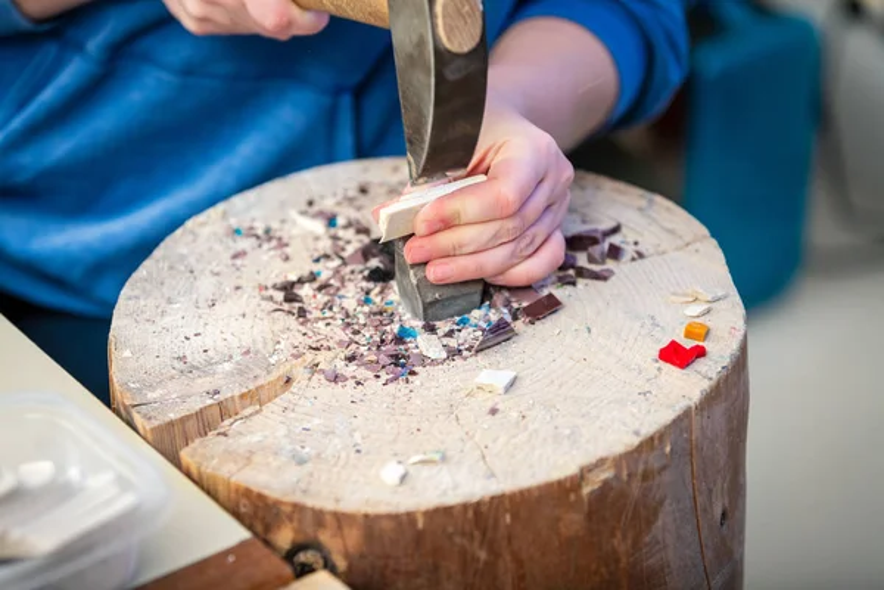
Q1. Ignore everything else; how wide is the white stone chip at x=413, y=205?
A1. ~2.0 cm

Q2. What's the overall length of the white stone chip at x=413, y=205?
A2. ~6.0 cm

